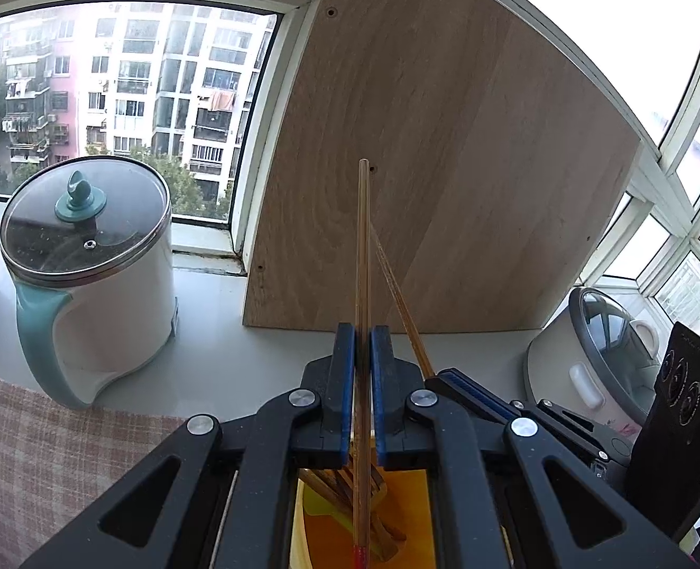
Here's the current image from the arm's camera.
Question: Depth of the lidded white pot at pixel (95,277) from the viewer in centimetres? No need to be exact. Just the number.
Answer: 17

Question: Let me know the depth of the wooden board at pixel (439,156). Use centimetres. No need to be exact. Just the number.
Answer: 28

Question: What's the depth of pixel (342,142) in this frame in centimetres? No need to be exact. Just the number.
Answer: 26

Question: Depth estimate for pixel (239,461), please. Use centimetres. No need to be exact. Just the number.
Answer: 7

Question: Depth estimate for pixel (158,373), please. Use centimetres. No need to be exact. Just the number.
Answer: 28

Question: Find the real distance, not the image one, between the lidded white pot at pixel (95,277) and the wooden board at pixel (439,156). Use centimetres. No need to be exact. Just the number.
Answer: 30

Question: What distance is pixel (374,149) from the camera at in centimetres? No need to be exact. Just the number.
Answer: 27

